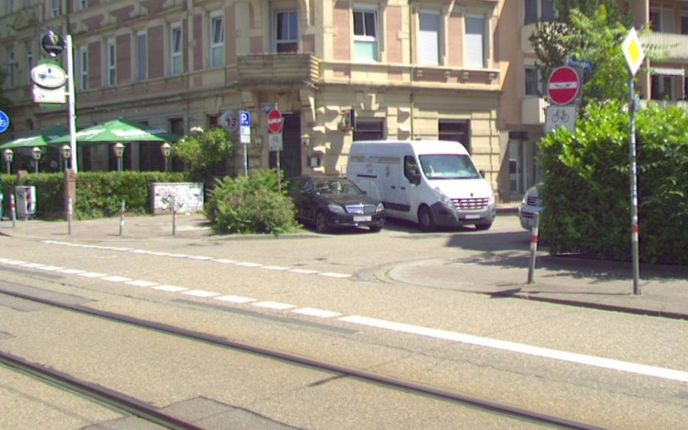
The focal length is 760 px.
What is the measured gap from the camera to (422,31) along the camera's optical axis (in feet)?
91.4

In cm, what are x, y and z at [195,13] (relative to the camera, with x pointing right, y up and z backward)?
(-556, 738, -2848)

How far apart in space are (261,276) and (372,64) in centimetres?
1669

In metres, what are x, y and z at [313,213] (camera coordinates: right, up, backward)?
(-0.78, 0.05, -19.99)

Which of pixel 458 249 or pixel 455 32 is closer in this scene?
pixel 458 249

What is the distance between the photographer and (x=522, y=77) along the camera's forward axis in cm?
2946

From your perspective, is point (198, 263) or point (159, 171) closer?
point (198, 263)

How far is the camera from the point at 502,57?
2905 cm

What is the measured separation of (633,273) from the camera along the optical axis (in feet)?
34.4

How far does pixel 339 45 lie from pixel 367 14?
1.82m

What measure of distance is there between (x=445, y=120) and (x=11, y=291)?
2003cm

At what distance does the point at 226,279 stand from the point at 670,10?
1120 inches

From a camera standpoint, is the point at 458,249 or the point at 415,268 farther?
the point at 458,249

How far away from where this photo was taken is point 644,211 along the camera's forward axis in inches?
411

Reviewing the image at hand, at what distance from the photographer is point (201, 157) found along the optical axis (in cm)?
2578

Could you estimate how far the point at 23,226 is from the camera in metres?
23.1

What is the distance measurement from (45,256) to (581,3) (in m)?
18.4

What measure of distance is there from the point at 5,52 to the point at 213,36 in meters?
19.1

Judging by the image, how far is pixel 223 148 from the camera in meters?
25.8

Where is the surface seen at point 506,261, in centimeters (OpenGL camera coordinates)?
(280, -76, -1289)

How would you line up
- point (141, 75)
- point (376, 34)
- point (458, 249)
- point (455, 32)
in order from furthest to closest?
point (141, 75) → point (376, 34) → point (455, 32) → point (458, 249)

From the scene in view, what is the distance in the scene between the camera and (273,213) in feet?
62.0

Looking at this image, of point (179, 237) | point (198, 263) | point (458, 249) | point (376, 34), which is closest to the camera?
point (198, 263)
